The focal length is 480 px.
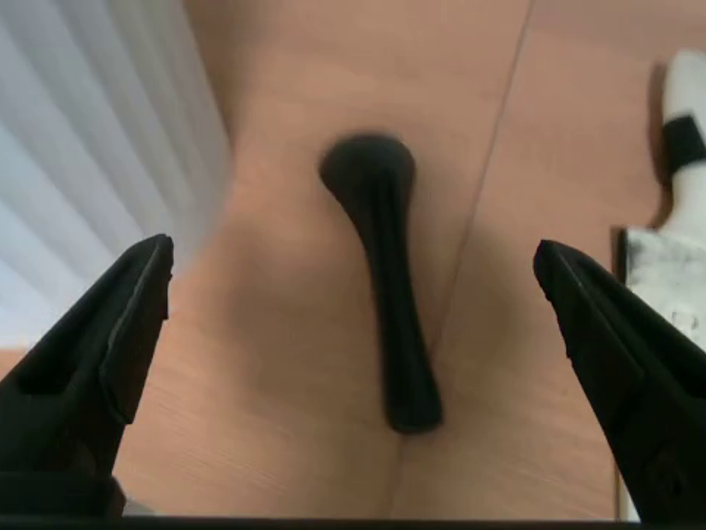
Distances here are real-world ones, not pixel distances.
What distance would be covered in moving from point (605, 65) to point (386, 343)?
245mm

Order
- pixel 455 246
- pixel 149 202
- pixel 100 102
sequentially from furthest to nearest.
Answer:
pixel 455 246 > pixel 149 202 > pixel 100 102

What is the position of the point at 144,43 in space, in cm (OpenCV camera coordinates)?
(-6.4, -6.8, 14.3)

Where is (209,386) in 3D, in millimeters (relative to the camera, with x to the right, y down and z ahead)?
(-60, 51, 197)

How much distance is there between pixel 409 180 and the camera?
23.4 centimetres

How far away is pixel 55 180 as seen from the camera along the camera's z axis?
14.0 centimetres

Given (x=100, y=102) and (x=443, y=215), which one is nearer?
(x=100, y=102)

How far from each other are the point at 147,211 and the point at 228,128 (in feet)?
0.344

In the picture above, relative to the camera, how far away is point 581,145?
0.904 feet

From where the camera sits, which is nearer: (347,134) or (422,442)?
(422,442)

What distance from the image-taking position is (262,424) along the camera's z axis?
7.53 inches

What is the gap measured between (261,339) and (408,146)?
0.135 m

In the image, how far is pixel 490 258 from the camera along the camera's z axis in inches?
9.19

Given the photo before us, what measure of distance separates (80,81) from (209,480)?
0.146 m

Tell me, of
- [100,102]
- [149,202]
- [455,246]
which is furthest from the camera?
[455,246]

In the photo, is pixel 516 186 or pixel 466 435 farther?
pixel 516 186

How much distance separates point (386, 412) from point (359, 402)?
1.1cm

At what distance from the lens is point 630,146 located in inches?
10.85

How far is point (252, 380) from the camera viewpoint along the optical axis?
0.652 ft

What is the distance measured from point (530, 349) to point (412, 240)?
0.233 ft

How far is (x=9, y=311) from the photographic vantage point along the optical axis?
0.170 meters

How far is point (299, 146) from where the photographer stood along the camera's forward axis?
10.35 inches

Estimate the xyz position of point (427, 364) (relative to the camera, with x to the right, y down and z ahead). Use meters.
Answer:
(0.030, 0.041, 0.199)
